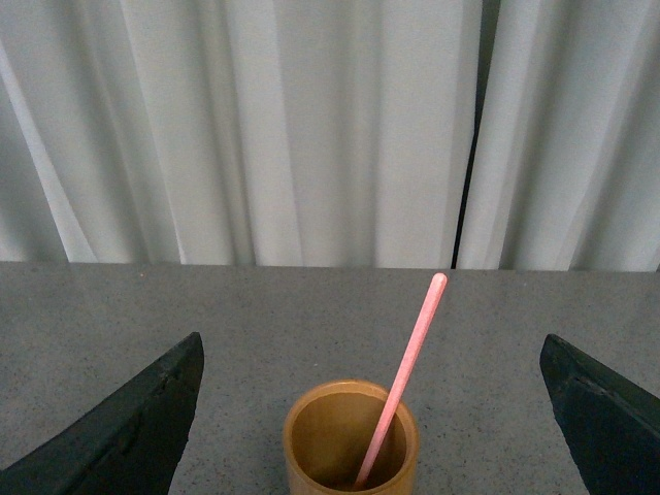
Is the fingertip distance to the cup shorter than 0.3 meters? (Y/N)
Y
